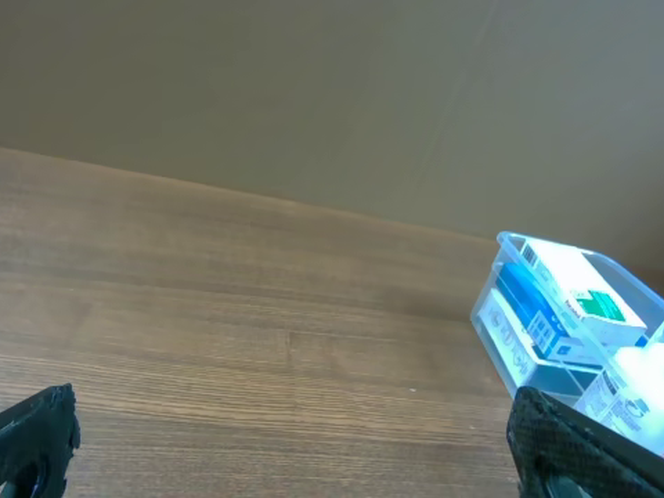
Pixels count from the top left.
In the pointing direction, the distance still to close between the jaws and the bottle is 0.140m.
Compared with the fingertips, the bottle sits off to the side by 0.215m right.
